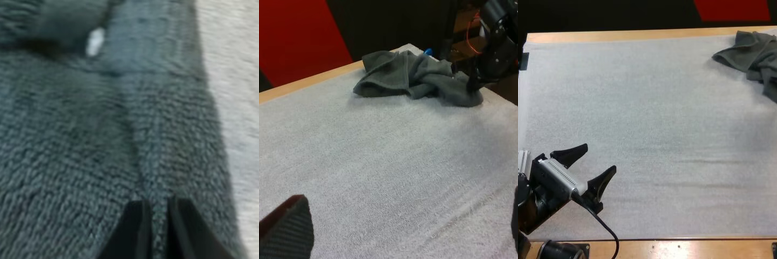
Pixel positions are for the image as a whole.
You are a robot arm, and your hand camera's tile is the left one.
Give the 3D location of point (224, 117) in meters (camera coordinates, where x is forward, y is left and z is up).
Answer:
(0.142, -0.032, 0.004)

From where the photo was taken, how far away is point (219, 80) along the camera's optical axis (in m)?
0.144

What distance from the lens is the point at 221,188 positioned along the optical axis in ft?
0.455

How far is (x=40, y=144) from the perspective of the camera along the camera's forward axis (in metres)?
0.128

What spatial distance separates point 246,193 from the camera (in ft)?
0.466

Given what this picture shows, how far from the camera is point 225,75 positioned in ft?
0.476

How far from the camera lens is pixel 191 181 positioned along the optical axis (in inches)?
5.22

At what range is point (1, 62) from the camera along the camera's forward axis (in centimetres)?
13.2

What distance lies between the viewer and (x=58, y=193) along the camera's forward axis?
0.414 feet

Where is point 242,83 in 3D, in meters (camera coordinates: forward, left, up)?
(0.146, -0.038, 0.015)

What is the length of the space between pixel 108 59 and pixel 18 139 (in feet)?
0.124

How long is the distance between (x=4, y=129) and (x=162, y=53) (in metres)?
0.054

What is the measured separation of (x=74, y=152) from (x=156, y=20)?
0.161 ft

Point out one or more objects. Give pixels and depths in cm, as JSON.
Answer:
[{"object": "towel", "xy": [12, 139], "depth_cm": 12.6}]
